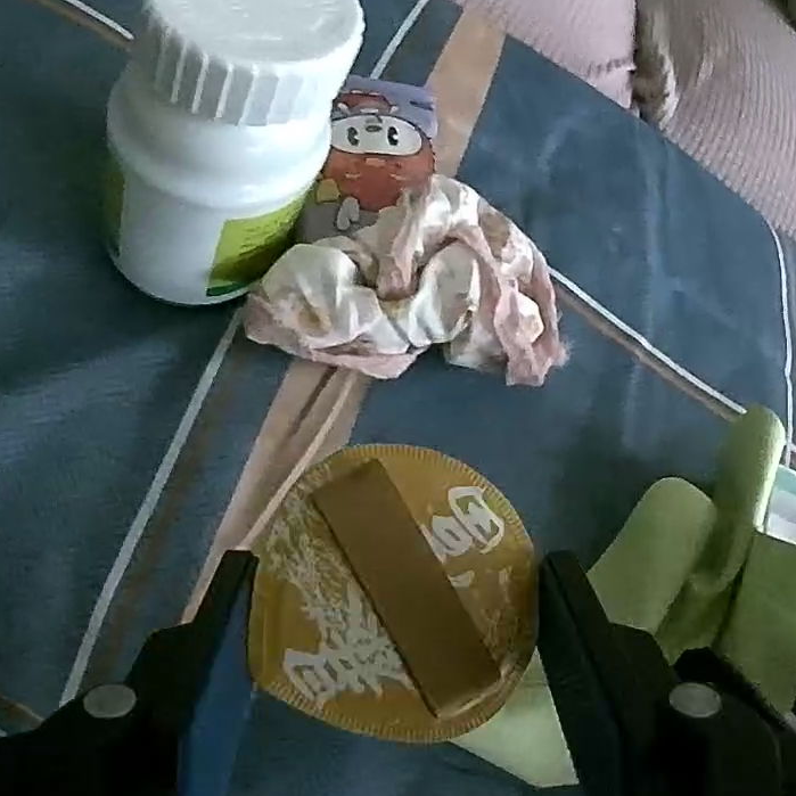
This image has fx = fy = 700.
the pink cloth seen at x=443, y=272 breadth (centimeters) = 5.2
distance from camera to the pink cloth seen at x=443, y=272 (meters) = 0.194
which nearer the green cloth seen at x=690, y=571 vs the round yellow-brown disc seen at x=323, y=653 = round yellow-brown disc
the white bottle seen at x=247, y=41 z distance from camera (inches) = 5.0
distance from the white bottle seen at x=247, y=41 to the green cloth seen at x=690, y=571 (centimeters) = 20.2
